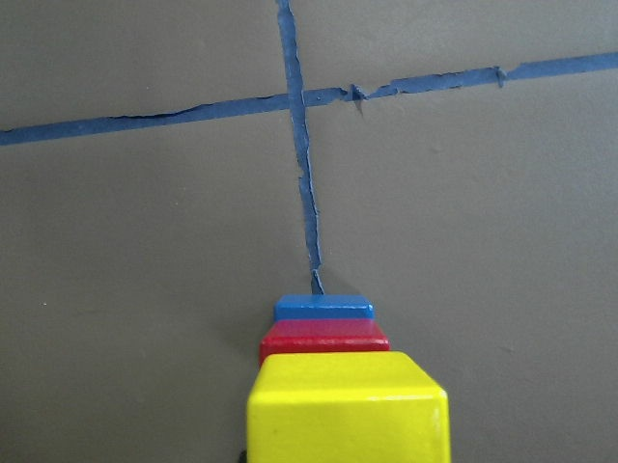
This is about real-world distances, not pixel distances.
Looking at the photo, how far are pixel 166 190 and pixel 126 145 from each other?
3.8cm

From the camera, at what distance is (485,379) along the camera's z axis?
0.876 feet

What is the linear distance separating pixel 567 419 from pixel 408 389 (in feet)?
0.646

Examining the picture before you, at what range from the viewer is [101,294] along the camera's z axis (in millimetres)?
273

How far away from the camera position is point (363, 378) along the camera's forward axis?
136 mm

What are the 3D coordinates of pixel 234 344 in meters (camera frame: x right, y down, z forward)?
(-0.045, 0.067, 0.270)

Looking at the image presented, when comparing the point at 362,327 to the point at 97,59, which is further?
the point at 97,59

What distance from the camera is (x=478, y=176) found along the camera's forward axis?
0.889 ft

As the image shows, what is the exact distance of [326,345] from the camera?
0.182 meters

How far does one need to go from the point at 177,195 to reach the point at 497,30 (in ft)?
0.722

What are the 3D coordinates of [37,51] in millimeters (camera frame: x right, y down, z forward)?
(-170, -114, 279)

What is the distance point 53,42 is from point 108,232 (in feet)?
0.408

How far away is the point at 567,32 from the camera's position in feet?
0.896

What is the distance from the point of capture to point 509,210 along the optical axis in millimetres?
270

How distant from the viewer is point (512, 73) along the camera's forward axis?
10.73 inches

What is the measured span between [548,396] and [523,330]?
42 millimetres

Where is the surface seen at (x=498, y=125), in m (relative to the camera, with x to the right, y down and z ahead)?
(0.115, -0.066, 0.272)

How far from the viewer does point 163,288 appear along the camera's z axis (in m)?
0.272

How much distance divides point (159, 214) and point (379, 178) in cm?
13.5

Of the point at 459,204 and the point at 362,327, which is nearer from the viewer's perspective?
the point at 362,327
